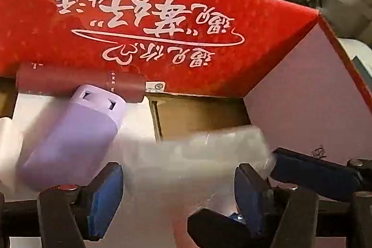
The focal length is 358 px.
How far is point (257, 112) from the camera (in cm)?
32.3
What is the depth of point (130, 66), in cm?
28.4
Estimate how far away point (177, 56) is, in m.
0.28
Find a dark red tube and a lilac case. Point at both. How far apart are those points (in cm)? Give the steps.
Dark red tube: pixel (51, 81), depth ≈ 25.4 cm
Lilac case: pixel (70, 141), depth ≈ 21.2 cm
Difference in the image plane ≈ 4.7 cm
Depth difference = 25.4 - 21.2 = 4.2 cm
Distance = √(difference in the image plane² + depth difference²) = √(4.7² + 4.2²) = 6.3 cm
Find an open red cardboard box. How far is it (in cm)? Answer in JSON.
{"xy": [136, 31], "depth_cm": 25.9}
